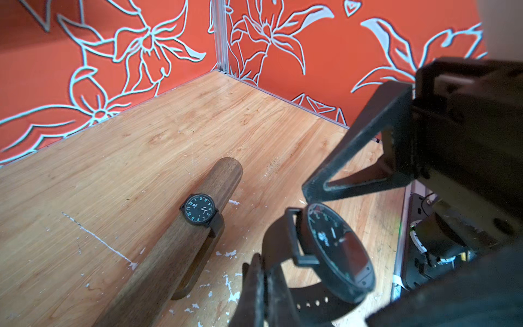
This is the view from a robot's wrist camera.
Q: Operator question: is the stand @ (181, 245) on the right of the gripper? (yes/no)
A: No.
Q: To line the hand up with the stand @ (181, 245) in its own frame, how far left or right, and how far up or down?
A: You'd move 10.1 centimeters left and 10.1 centimeters down.
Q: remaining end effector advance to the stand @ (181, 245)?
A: Close to 9.1 centimeters.
